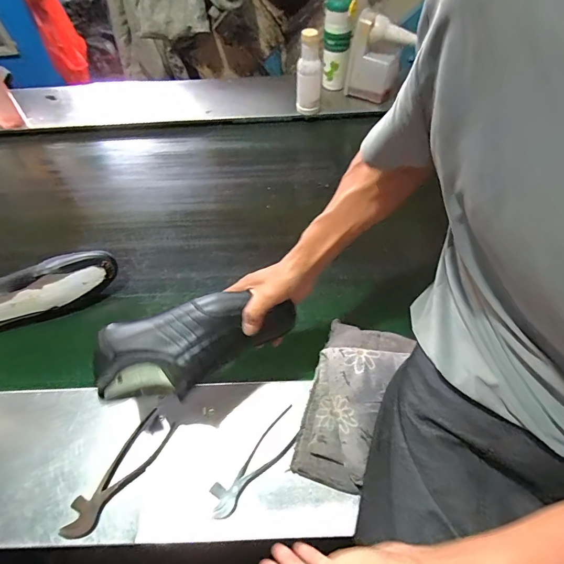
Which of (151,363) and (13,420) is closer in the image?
(151,363)

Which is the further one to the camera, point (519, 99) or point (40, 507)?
point (40, 507)

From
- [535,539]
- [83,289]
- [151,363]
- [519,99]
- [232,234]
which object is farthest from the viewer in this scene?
[232,234]

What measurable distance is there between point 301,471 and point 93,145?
3.311ft

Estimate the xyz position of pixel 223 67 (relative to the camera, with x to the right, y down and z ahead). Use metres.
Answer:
(-0.230, -0.834, 1.443)

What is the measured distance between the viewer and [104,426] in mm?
600

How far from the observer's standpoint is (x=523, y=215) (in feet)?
0.809

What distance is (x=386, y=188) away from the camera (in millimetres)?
484

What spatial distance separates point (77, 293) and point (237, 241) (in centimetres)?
34.2

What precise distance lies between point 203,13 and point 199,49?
0.423 feet

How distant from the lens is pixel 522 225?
252 millimetres

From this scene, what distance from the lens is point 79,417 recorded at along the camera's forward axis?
613mm

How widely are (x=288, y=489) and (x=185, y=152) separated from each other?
84.5 cm

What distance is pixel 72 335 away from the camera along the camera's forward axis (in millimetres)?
744

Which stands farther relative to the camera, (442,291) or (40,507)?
(40,507)

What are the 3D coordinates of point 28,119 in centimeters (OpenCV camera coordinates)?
(-73.1, -46.8, 106.9)

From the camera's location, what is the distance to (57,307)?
0.733 meters

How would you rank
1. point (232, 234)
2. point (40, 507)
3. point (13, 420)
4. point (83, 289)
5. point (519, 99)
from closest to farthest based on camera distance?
1. point (519, 99)
2. point (40, 507)
3. point (13, 420)
4. point (83, 289)
5. point (232, 234)

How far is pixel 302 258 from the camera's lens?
513 mm

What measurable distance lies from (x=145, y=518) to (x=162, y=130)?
94.8 cm

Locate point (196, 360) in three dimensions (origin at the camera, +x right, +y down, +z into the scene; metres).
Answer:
(-0.113, 0.104, 0.493)

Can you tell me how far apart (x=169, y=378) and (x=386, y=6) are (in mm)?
1207

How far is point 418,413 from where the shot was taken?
440 mm
